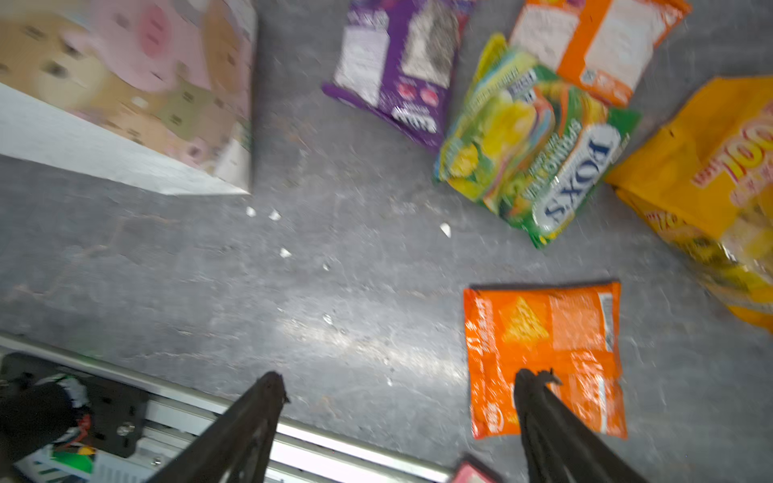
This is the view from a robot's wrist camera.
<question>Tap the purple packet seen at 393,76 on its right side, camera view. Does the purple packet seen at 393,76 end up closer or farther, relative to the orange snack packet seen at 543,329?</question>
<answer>farther</answer>
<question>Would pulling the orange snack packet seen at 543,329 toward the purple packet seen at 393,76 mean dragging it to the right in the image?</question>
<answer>no</answer>
